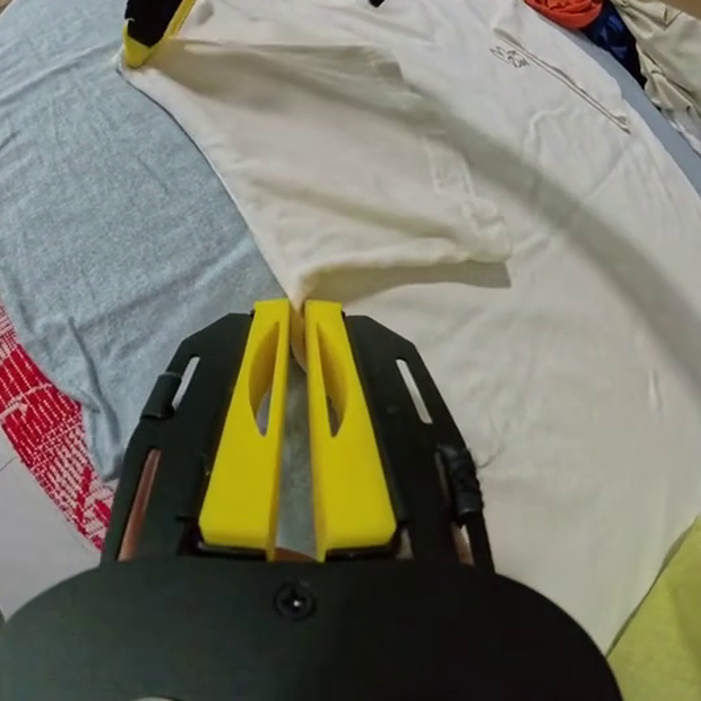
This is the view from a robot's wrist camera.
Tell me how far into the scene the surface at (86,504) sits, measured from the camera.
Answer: 187 millimetres
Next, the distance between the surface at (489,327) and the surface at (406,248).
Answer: 91 millimetres
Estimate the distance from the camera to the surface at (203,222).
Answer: 250 millimetres
